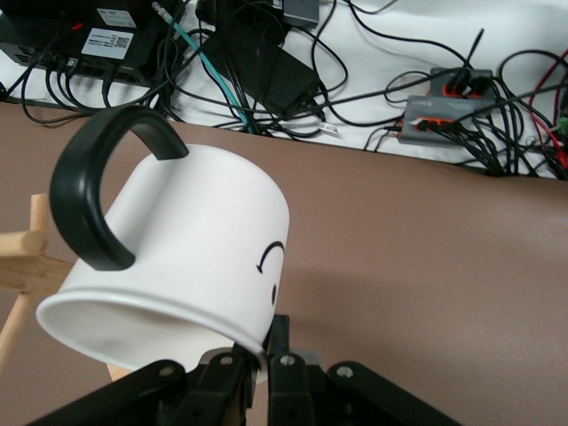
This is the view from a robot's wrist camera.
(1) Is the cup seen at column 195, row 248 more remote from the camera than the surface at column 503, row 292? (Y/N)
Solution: N.
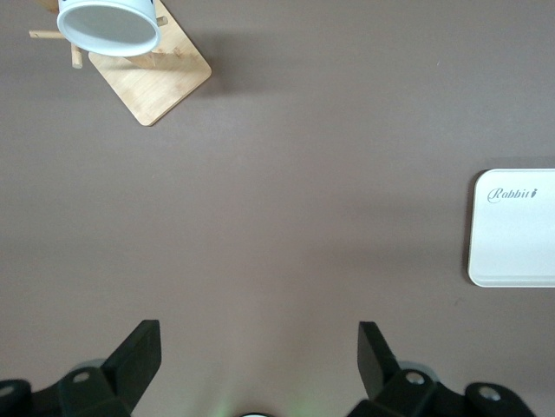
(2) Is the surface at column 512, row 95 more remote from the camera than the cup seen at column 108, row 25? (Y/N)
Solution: Y.
